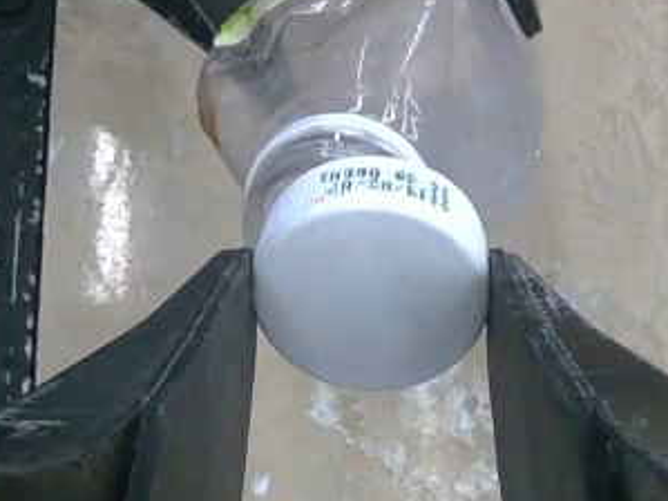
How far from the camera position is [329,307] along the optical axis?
14.1 centimetres

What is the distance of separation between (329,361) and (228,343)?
0.147 ft

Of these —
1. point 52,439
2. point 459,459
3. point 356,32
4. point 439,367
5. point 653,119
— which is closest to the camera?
point 52,439

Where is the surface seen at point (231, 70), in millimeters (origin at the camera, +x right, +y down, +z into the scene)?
(-25, -45, 217)

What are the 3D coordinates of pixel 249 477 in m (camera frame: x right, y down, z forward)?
(-0.011, 0.029, 0.117)

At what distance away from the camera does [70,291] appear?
453 mm

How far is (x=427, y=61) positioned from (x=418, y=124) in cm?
1.6

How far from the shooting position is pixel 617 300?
0.463m

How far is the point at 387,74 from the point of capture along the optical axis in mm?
197

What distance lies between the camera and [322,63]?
7.95 inches

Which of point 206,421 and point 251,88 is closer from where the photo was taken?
point 206,421

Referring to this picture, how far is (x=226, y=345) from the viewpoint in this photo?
0.103 m

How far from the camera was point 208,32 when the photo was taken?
26.3 centimetres

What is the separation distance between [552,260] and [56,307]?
25.6 cm

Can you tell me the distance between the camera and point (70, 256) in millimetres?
457

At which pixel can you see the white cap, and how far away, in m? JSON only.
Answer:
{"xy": [369, 280], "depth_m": 0.138}

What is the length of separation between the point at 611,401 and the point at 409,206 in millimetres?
56

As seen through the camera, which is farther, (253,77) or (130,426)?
(253,77)
